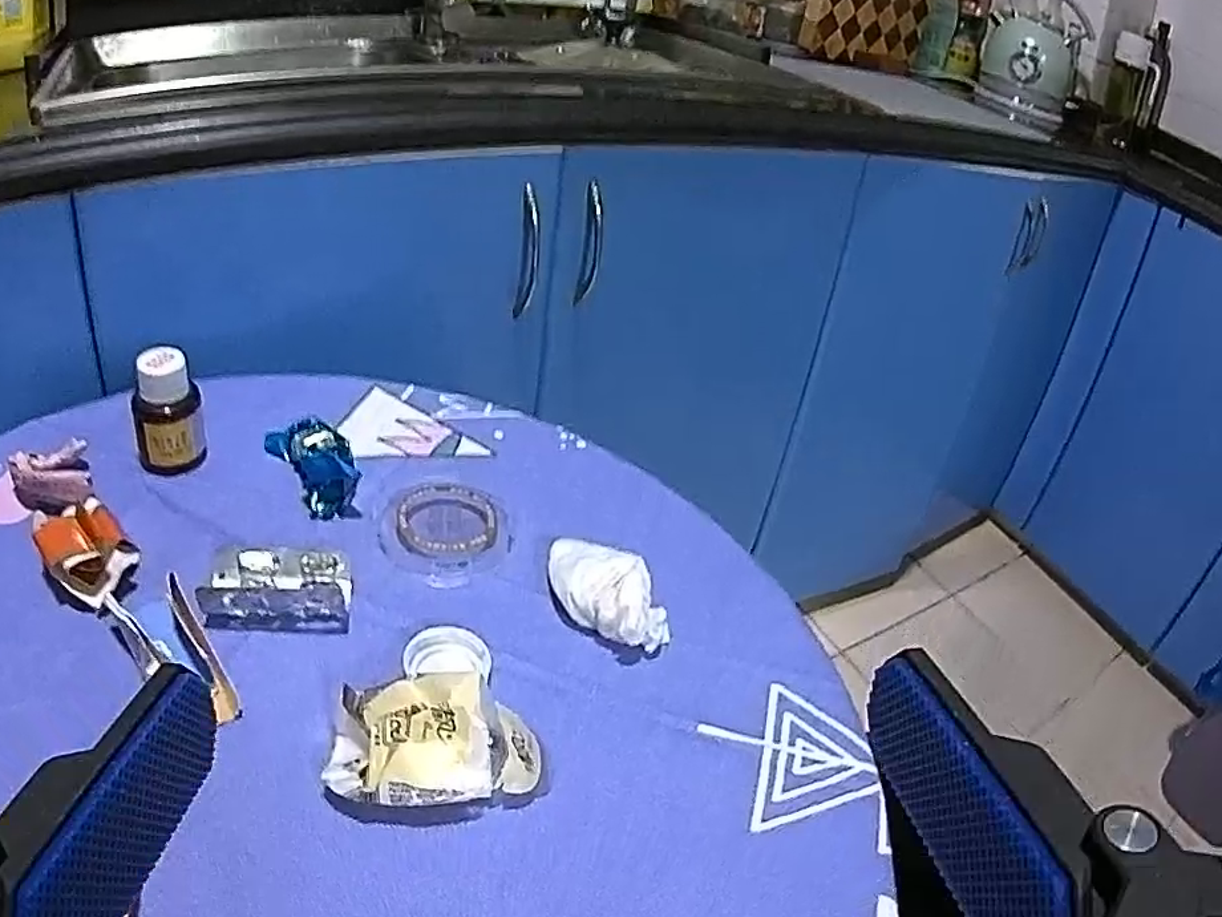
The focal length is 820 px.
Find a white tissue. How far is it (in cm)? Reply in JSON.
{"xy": [603, 586], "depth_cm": 39.6}
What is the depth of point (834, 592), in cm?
126.6
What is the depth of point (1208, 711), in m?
0.907
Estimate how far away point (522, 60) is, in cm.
78.3
